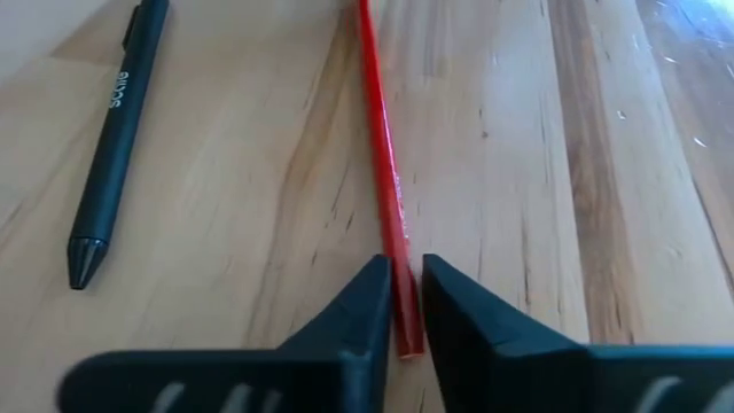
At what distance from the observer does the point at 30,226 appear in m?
0.10

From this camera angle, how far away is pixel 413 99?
0.12 meters

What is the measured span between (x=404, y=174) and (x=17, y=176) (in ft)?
0.38

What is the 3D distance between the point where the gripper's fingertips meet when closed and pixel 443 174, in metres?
0.03

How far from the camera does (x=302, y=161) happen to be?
4.39 inches

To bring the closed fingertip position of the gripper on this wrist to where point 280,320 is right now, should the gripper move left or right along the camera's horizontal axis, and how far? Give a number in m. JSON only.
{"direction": "left", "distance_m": 0.033}

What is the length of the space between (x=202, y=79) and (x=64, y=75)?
0.158ft

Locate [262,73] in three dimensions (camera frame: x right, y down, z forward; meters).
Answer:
(-0.038, -0.046, 0.127)

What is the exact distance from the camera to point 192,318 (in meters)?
0.09

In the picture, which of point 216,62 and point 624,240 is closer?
point 624,240

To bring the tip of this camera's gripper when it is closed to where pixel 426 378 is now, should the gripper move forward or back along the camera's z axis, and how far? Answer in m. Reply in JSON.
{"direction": "back", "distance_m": 0.023}

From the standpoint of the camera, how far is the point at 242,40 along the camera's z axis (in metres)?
0.14

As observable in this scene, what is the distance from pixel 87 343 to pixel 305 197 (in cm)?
6.3

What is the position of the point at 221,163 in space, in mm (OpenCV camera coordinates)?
(-46, -13, 111)

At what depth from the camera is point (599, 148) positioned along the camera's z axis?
0.393ft

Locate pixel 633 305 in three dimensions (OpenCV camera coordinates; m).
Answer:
(0.068, 0.026, 0.097)

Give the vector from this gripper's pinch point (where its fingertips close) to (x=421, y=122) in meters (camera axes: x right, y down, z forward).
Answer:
(0.005, -0.046, 0.009)

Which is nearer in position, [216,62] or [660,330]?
[660,330]

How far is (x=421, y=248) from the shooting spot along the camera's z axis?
9.9cm

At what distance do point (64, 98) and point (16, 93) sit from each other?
0.053 feet

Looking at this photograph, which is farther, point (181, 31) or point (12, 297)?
point (181, 31)

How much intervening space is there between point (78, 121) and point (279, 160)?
2.70 inches

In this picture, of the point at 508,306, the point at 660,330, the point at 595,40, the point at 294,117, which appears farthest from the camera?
the point at 595,40

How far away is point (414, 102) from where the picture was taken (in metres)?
0.12

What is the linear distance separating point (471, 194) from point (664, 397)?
0.246 feet

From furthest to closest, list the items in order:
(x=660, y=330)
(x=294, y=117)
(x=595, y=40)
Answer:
(x=595, y=40) → (x=294, y=117) → (x=660, y=330)

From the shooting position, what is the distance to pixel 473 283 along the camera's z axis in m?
0.09
